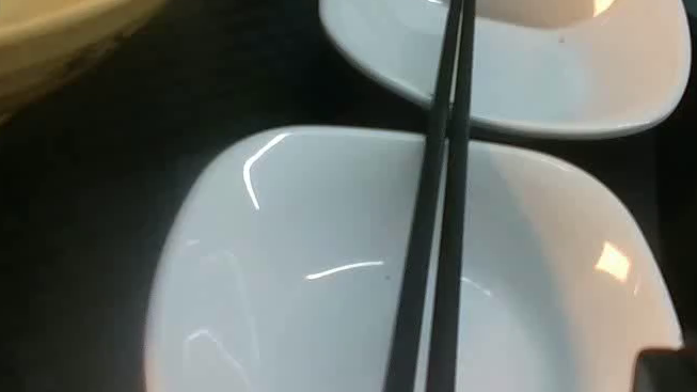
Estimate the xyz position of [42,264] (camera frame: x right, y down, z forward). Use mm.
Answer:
(-83, 18, 272)

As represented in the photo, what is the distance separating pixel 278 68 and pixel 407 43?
0.048 m

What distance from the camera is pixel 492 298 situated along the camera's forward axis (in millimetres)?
273

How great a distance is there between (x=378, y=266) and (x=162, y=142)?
0.083m

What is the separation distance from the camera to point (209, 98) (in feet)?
1.081

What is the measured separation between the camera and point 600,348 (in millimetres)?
252

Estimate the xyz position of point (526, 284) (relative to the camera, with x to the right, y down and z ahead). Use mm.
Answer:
(50, 25, 270)

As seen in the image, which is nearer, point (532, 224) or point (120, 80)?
point (532, 224)

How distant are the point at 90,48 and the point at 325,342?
0.095 m

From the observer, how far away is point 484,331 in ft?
0.868

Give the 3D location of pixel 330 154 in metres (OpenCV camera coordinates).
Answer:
(-0.005, -0.012, 0.269)

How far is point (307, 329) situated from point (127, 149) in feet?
0.295

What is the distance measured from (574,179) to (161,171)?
0.125m

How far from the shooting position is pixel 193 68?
340 millimetres

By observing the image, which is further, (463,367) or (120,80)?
(120,80)

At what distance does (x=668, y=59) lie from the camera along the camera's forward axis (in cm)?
31.1

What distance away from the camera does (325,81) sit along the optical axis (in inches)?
13.54

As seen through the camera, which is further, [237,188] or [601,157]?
[601,157]

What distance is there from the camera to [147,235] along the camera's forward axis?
284 millimetres

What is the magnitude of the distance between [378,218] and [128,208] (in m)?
0.074

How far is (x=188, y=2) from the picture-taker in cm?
36.7
